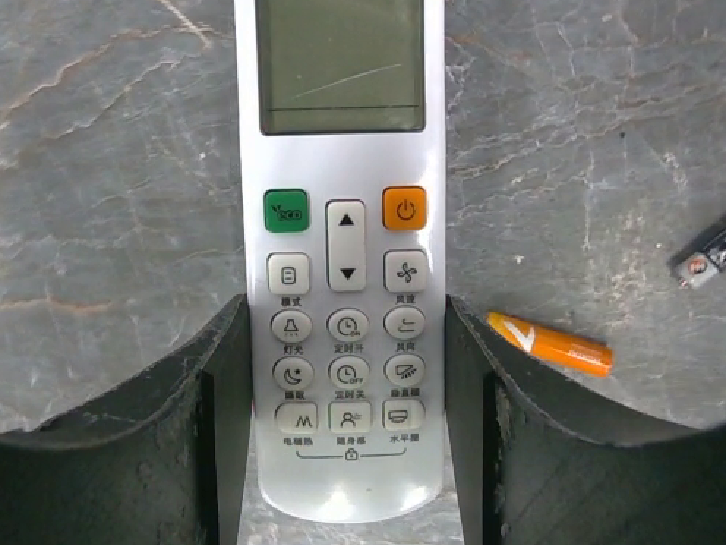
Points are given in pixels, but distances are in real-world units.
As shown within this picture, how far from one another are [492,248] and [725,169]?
0.08m

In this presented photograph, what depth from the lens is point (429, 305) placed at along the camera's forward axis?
0.13 metres

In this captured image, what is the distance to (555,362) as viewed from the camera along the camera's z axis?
19.8 centimetres

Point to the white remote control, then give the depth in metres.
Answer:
(340, 183), 0.124 metres

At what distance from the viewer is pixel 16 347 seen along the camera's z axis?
26.0 cm

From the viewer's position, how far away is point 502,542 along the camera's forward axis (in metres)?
0.09

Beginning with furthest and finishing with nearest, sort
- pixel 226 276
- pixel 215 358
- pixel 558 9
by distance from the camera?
1. pixel 226 276
2. pixel 558 9
3. pixel 215 358

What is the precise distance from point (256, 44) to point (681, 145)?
140mm

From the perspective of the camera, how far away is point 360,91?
121 mm

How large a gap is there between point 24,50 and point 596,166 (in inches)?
9.02

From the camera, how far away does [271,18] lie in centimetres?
11.8

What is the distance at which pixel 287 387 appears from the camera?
13.5cm

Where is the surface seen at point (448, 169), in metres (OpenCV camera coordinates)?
(0.030, -0.036, 0.200)

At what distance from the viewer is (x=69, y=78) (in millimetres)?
227

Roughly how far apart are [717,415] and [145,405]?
0.627 ft

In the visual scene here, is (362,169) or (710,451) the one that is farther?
(362,169)

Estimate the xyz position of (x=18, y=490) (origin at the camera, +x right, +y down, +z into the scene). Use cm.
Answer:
(-2.8, 1.8, 4.7)

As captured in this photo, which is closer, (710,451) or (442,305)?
(710,451)
